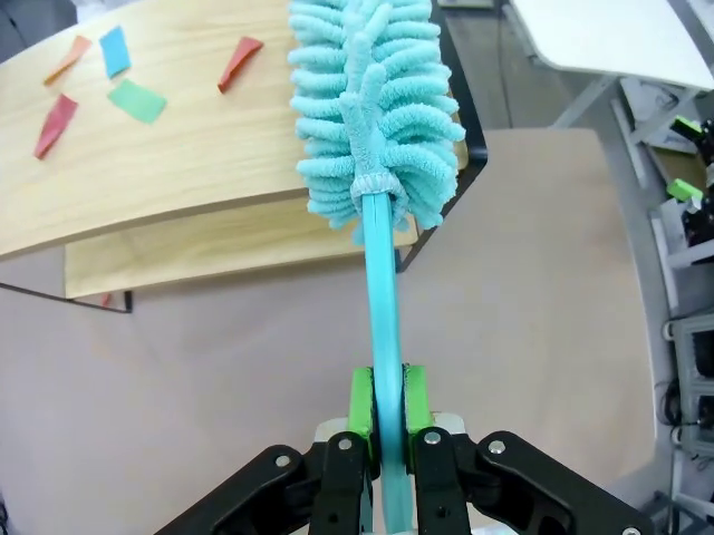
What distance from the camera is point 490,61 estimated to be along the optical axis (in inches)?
61.48

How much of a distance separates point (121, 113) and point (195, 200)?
0.092 metres

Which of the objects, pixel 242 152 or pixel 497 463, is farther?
pixel 242 152

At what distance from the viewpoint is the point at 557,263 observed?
57.3cm

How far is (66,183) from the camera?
20.8 centimetres

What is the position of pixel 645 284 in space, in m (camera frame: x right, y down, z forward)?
(1.275, 0.045, 1.526)

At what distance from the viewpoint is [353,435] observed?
0.349 feet

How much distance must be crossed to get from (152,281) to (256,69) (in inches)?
9.96

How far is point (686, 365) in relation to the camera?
1.359 meters

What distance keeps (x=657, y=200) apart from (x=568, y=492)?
6.866 feet

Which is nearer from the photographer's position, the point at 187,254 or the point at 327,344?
the point at 187,254

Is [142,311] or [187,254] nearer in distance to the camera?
[187,254]

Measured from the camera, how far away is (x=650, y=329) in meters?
1.486

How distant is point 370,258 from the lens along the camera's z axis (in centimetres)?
13.4

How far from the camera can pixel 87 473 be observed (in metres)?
0.480

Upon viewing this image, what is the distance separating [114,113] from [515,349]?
0.549 metres

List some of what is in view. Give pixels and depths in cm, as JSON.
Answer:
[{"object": "turquoise duster", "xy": [373, 112], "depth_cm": 12.6}]

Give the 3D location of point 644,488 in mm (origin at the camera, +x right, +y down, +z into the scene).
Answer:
(1334, 1015, 1395)
